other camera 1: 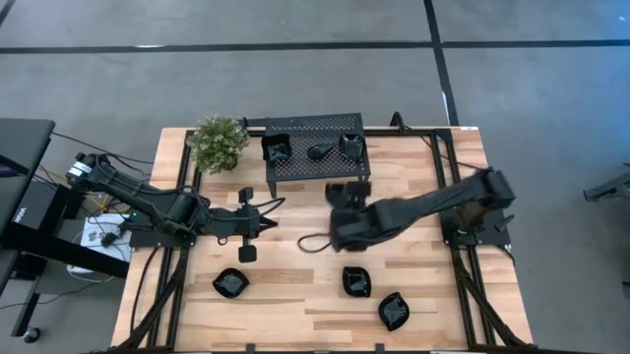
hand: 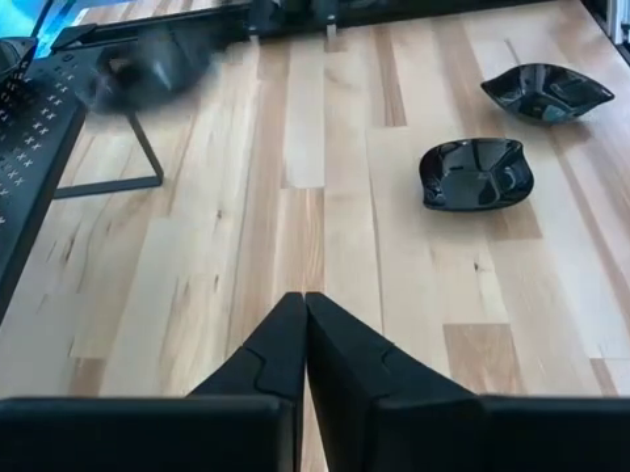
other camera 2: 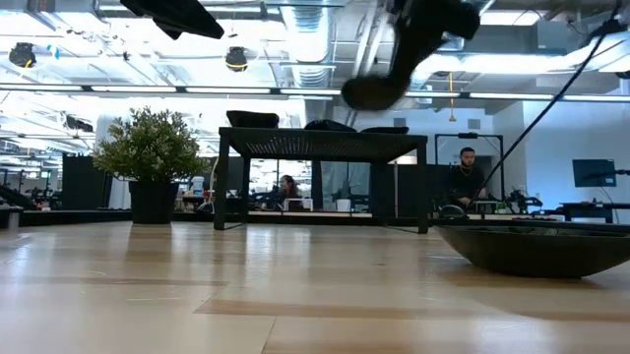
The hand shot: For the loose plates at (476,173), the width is 3.5 inches.
